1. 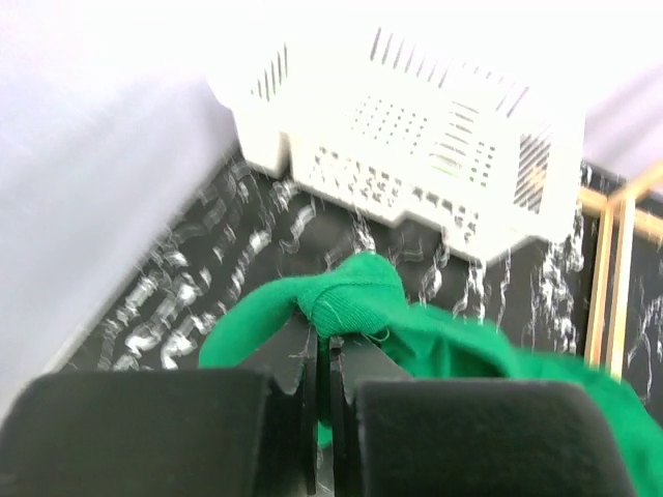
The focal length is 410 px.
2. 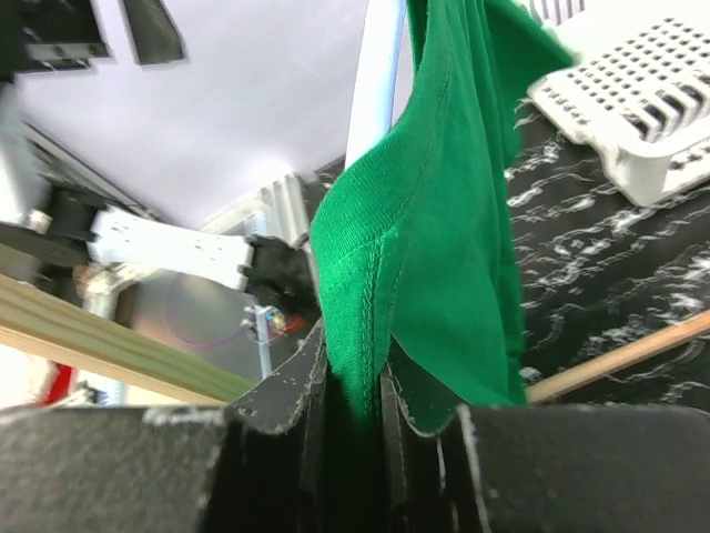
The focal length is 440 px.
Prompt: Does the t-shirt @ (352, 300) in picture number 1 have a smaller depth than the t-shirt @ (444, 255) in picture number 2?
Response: yep

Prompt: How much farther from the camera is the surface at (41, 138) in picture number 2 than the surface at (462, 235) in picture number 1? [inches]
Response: 8.1 in

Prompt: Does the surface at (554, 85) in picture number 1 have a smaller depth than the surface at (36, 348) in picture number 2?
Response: nope

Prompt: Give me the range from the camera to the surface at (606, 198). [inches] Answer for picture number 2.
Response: approx. 23.0 in

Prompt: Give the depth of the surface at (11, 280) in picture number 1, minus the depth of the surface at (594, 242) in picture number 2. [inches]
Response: -8.2 in

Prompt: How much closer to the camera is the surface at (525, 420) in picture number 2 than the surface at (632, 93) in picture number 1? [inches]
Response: 21.1 in

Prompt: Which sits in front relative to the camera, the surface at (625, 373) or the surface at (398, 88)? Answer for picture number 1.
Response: the surface at (625, 373)

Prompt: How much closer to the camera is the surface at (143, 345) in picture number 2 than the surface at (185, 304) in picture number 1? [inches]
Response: 9.9 in

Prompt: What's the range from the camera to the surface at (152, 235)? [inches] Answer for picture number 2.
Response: approx. 22.4 in

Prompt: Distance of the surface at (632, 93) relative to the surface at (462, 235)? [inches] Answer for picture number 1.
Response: approx. 13.3 in

